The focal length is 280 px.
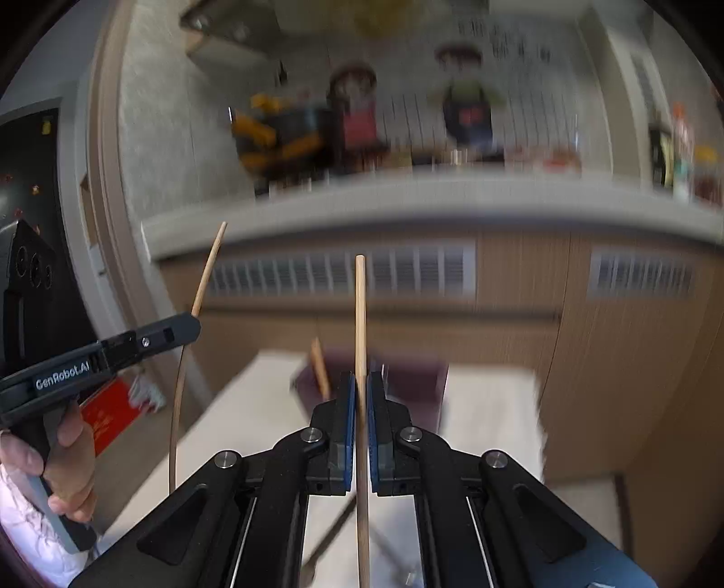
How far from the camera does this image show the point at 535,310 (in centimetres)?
38.0

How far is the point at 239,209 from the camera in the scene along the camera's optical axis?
449mm

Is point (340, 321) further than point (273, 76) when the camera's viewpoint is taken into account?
No

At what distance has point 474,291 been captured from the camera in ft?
1.322

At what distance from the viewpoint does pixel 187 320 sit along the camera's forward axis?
0.147 m

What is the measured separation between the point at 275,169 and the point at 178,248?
30.6cm

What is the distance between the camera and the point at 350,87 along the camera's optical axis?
2.539 ft

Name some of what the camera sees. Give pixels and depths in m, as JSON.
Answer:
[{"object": "white table", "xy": [489, 407], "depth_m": 0.369}, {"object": "dark maroon container", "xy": [407, 376], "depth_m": 0.350}]

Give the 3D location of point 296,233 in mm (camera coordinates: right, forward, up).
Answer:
(-109, 461, 128)

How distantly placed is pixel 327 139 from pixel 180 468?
2.505 feet

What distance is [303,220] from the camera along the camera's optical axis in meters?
0.419

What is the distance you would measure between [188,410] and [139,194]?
0.679 meters

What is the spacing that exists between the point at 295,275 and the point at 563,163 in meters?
0.914

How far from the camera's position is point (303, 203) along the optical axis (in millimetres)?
407

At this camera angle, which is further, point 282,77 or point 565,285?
point 282,77

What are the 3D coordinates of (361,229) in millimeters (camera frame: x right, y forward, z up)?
(3, 421, 120)

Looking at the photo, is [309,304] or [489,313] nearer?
[489,313]

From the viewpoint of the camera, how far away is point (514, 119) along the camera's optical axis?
65.3 centimetres
